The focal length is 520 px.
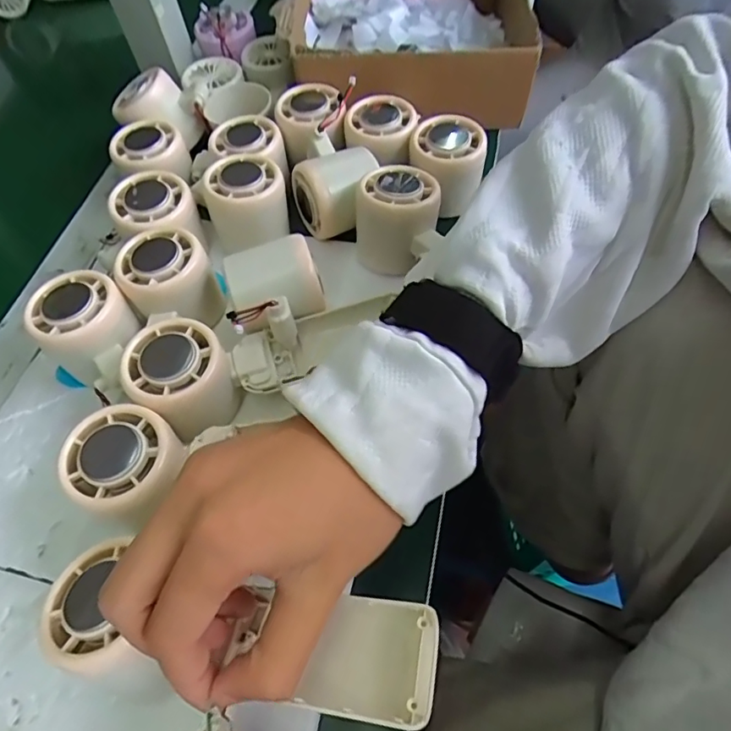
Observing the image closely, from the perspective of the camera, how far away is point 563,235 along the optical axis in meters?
0.211

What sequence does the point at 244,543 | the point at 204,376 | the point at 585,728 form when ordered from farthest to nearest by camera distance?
the point at 585,728 → the point at 204,376 → the point at 244,543

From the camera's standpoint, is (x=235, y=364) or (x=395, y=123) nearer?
(x=235, y=364)

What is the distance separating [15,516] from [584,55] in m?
0.957

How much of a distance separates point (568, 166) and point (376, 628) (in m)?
0.206

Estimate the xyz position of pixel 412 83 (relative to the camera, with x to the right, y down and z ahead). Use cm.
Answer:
(4.0, -23.9, 44.5)

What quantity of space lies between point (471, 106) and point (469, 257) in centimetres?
31.2

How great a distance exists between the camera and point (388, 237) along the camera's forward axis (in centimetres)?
34.6

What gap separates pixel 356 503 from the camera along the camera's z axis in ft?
0.632

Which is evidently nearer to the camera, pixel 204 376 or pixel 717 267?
pixel 717 267

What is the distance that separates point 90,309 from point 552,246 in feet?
0.846

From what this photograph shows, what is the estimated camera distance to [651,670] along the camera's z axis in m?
0.290

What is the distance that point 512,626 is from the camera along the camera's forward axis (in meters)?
0.510

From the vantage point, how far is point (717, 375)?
238 mm

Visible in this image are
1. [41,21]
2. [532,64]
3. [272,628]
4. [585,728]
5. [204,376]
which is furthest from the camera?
[41,21]

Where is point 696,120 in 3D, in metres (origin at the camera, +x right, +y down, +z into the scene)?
(0.129, -0.096, 0.205)

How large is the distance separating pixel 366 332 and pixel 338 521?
0.255ft

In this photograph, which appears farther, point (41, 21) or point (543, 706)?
point (41, 21)

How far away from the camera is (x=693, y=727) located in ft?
0.856

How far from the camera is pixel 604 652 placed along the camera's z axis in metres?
0.382

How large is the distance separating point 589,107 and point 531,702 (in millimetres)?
371

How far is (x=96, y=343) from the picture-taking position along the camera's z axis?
1.022 ft

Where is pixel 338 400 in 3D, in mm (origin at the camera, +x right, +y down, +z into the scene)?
(-11, 14, 206)
